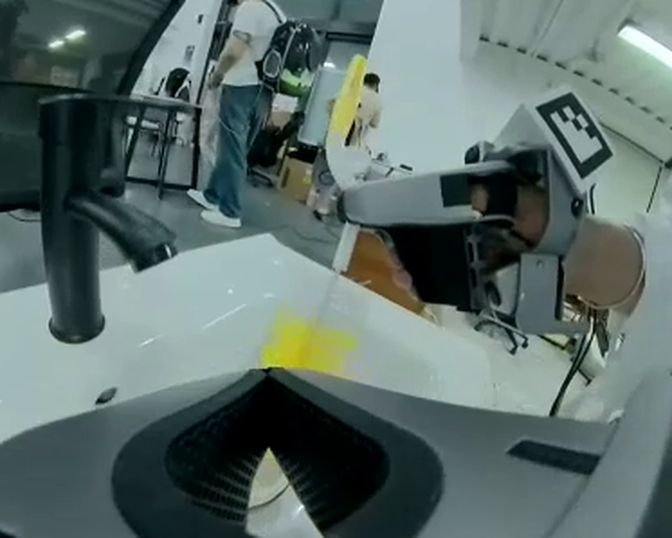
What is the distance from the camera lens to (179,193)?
1909 millimetres

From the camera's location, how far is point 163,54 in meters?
3.889

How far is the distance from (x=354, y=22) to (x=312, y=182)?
2796 mm

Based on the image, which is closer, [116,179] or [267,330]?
[267,330]

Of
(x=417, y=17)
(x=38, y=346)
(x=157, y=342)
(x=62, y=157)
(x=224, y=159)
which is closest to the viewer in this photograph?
(x=62, y=157)

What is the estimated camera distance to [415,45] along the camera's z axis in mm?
2874

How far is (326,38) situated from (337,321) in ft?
15.469

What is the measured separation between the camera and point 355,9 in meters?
3.173

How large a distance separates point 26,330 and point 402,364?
1.279 feet

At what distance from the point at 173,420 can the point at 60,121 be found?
0.508ft

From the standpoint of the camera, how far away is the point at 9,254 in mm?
581

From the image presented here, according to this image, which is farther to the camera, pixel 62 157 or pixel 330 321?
pixel 330 321

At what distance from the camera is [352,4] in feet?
10.353

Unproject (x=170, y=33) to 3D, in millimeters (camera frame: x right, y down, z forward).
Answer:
(-3136, -4969, 3722)

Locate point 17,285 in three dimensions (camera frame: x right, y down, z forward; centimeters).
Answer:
(-104.6, 9.0, 52.2)

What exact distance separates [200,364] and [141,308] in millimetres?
81

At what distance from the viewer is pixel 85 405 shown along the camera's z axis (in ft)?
0.422

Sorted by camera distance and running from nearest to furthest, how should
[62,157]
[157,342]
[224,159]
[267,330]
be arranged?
[62,157] < [157,342] < [267,330] < [224,159]

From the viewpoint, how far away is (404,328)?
1.263 feet

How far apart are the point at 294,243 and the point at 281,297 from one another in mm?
1626

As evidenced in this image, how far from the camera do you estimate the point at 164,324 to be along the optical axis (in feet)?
0.730

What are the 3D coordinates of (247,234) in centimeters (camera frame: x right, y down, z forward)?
(-59.0, -23.1, 176.3)

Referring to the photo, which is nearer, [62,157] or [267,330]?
[62,157]
